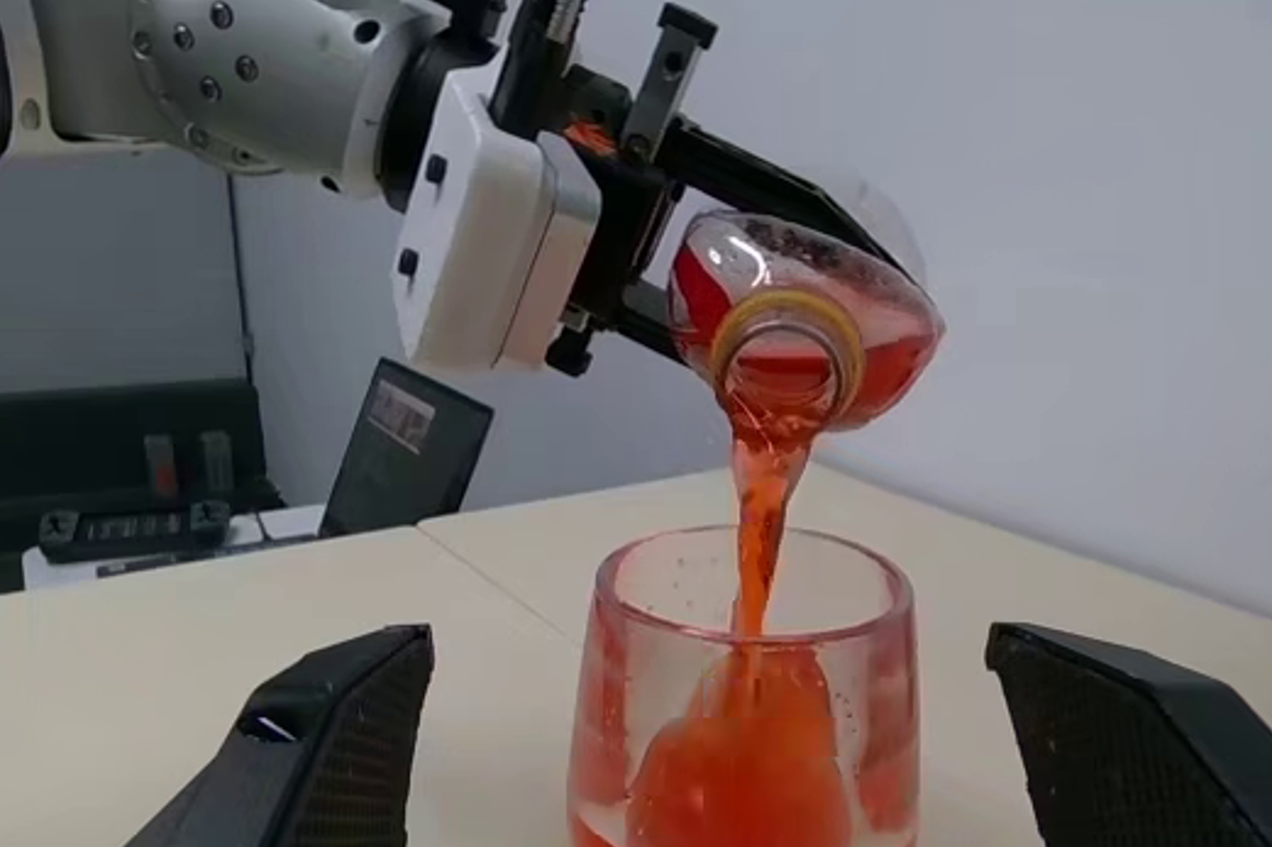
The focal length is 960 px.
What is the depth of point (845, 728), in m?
0.178
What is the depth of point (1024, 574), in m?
0.677
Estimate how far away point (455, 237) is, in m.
0.179
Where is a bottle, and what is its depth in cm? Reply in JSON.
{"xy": [806, 335], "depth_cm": 19.4}
